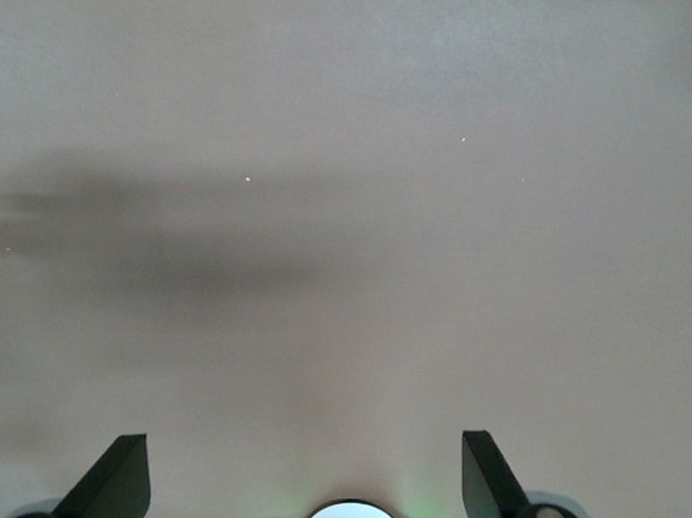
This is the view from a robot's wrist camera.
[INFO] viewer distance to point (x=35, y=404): 71.4 centimetres
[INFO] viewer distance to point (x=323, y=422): 70.2 centimetres
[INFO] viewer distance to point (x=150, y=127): 59.3 centimetres
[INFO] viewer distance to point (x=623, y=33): 54.2 centimetres
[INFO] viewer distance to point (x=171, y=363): 68.5 centimetres
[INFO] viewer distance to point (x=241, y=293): 65.1 centimetres
